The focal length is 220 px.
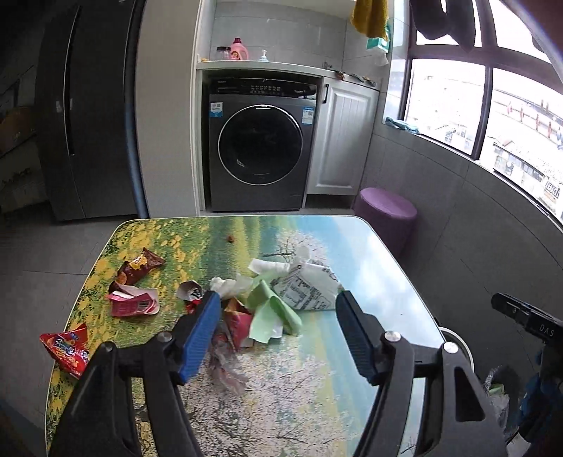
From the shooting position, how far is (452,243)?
722mm

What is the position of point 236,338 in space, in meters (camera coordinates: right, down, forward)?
(-0.047, 0.114, 0.222)

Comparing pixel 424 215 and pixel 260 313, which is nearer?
pixel 260 313

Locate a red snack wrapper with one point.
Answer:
(67, 348)

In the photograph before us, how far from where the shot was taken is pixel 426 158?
0.824m

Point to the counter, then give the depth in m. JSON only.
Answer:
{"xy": [387, 316], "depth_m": 0.277}

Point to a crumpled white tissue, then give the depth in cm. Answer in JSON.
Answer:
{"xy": [225, 285], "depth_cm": 27.0}

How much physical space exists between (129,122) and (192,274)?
1.075 metres

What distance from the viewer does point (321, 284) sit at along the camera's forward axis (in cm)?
27.0

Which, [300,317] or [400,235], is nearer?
[300,317]

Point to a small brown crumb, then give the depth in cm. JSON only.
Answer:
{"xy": [231, 239], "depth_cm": 39.0}

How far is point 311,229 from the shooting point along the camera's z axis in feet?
1.454

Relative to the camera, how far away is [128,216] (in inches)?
47.61

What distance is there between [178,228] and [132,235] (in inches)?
4.20

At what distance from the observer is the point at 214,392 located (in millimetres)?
179

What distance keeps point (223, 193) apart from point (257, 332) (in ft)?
3.786

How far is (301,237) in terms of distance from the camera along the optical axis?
41.7 centimetres

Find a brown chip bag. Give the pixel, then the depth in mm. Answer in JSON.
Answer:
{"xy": [139, 269], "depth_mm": 281}

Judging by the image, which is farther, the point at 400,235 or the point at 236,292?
the point at 400,235

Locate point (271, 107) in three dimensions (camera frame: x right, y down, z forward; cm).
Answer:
(-3.6, -69.5, 100.6)

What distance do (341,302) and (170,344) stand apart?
0.079 m

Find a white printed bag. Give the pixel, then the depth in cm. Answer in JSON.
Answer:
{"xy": [306, 285], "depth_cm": 26.7}

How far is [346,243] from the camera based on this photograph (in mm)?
413
